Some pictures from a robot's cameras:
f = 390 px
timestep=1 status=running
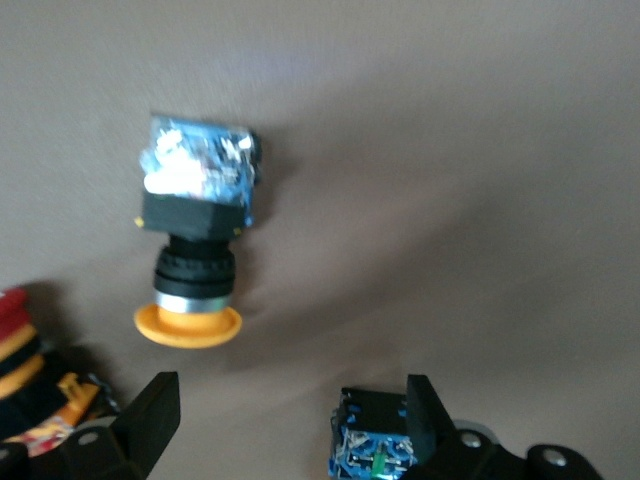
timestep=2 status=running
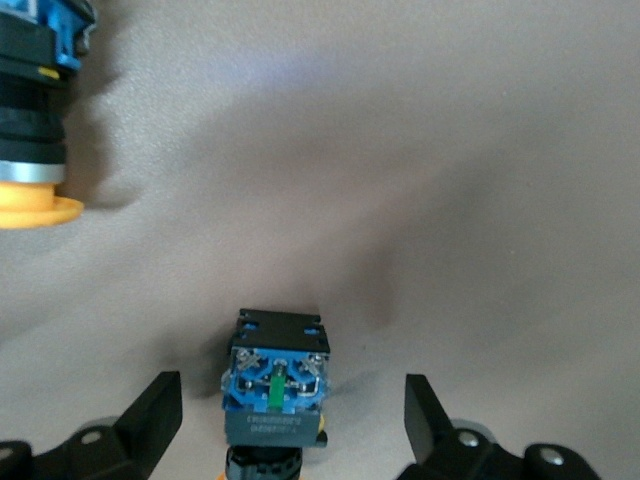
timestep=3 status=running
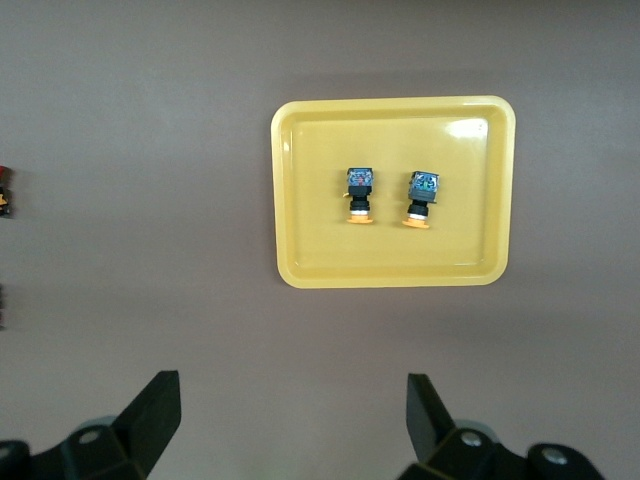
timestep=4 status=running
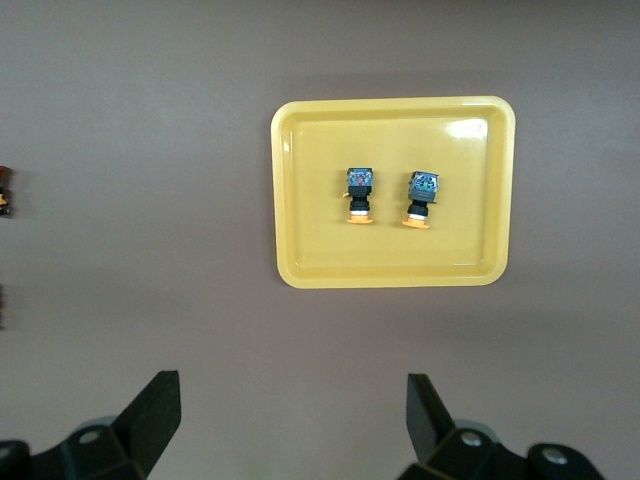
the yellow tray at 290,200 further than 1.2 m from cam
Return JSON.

{"result": false}

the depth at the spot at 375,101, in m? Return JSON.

{"result_m": 0.520}

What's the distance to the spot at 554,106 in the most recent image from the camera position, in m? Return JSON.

{"result_m": 0.537}

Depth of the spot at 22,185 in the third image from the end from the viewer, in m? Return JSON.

{"result_m": 0.104}

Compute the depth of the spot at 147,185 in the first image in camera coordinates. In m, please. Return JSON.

{"result_m": 0.133}

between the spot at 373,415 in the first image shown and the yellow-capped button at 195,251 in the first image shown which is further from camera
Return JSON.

{"result": "spot at 373,415 in the first image shown"}

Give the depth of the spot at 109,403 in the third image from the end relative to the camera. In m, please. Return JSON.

{"result_m": 0.151}

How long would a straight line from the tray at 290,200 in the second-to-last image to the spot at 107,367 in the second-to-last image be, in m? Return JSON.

{"result_m": 0.412}

